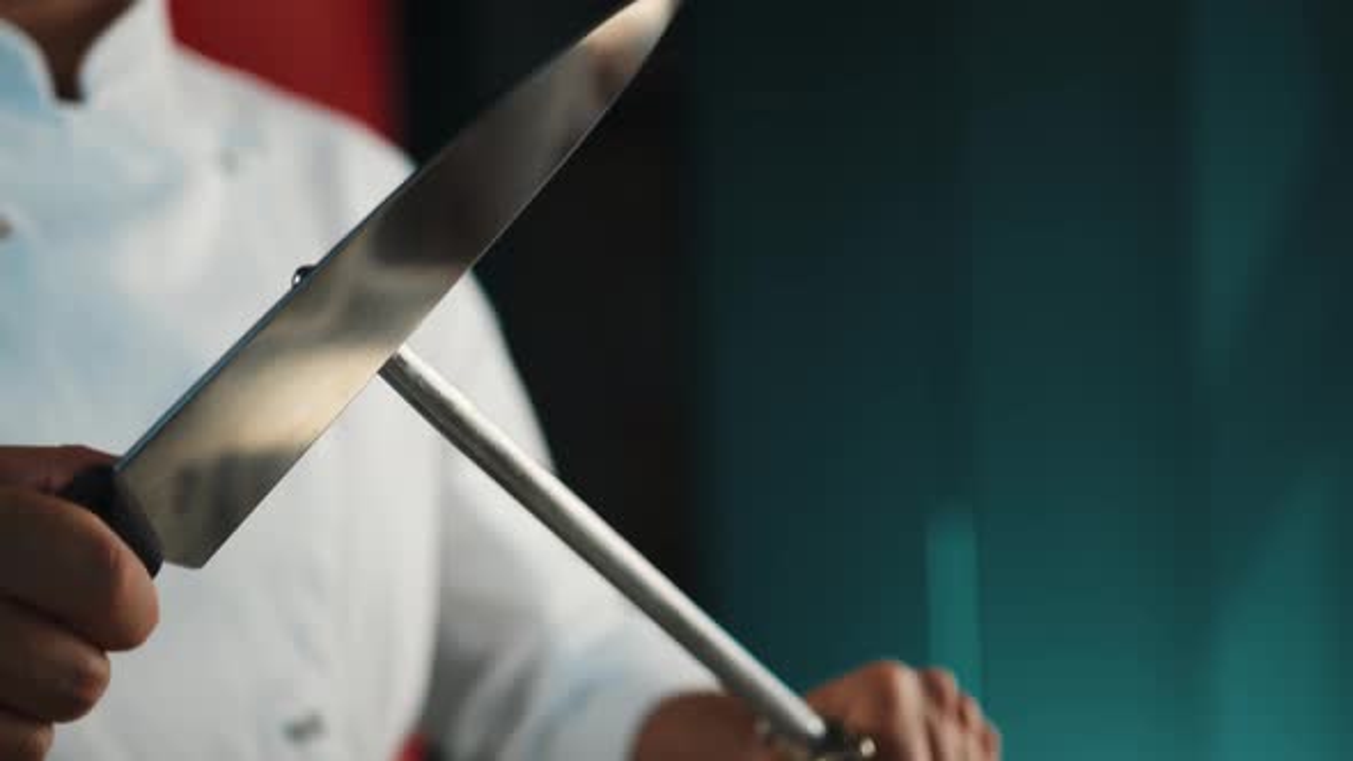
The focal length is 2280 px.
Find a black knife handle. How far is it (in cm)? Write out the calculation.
Location: (115, 514)
Edges: (79, 473), (161, 562)
Apparent size = sqrt((161 - 79)**2 + (562 - 473)**2) = 121 px
Physical size ~ 3.5 cm
Distance from the camera = focal length * physical size / apparent size = 2280 * 3.5 / 121 = 66.0 cm
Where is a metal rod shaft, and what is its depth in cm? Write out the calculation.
Location: (601, 548)
Edges: (390, 361), (822, 746)
Apparent size = sqrt((822 - 390)**2 + (746 - 361)**2) = 579 px
Physical size ~ 18.3 cm
Distance from the camera = focal length * physical size / apparent size = 2280 * 18.3 / 579 = 72.1 cm
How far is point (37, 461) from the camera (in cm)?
69.0
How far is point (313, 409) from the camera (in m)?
0.636
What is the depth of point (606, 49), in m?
0.648
